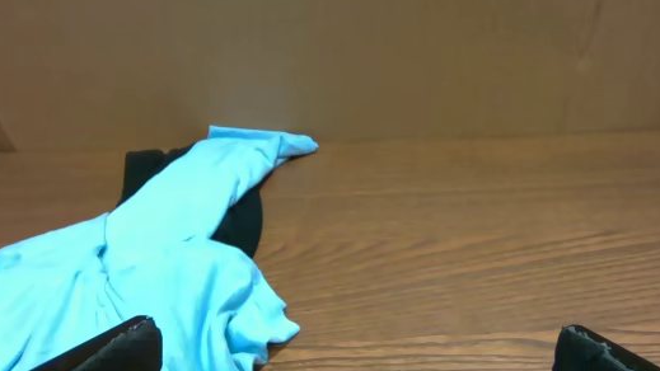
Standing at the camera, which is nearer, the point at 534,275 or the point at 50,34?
the point at 534,275

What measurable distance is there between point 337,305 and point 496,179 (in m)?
0.277

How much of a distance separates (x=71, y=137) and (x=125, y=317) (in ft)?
1.453

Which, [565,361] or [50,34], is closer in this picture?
[565,361]

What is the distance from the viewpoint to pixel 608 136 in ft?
1.942

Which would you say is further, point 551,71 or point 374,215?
point 551,71

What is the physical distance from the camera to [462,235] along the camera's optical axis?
0.401 m

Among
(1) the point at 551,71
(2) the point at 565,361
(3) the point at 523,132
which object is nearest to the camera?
(2) the point at 565,361

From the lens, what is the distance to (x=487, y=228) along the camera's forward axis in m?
0.410

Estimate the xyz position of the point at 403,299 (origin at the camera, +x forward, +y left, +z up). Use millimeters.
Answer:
(330, -60, -92)

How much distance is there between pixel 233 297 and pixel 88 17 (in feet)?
1.411

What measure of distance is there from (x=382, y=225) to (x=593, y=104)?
408mm

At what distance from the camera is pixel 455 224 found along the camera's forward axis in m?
0.417

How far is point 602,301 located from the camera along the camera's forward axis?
0.312m

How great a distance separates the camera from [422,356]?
0.281 meters

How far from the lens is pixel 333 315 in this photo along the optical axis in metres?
0.320

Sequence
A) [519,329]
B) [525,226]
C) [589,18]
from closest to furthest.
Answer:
[519,329] < [525,226] < [589,18]

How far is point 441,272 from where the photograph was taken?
0.356 meters

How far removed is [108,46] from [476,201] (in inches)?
19.64

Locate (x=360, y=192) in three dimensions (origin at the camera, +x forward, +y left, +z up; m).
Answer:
(0.486, -0.037, -0.008)

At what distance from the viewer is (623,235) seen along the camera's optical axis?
38.3 cm

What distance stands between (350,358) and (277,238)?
16.1 centimetres

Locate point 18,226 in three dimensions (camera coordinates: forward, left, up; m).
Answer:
(0.458, 0.328, -0.044)
